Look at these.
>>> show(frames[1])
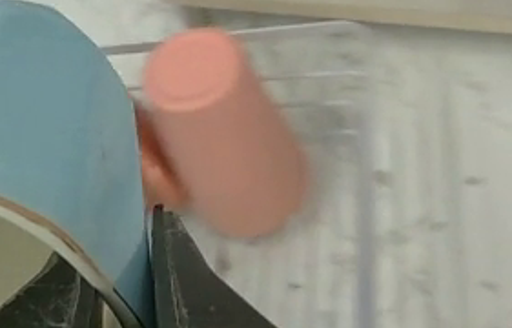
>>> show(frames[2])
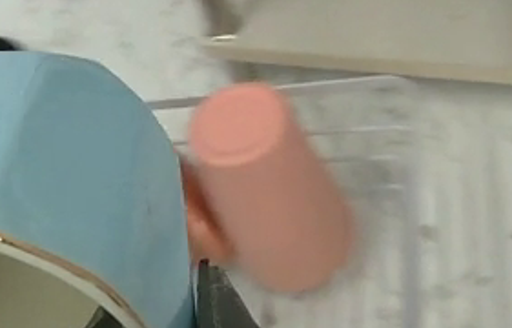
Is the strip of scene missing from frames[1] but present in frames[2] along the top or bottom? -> top
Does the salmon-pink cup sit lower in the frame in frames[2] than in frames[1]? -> yes
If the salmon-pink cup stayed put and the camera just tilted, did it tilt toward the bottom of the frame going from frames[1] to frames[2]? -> no
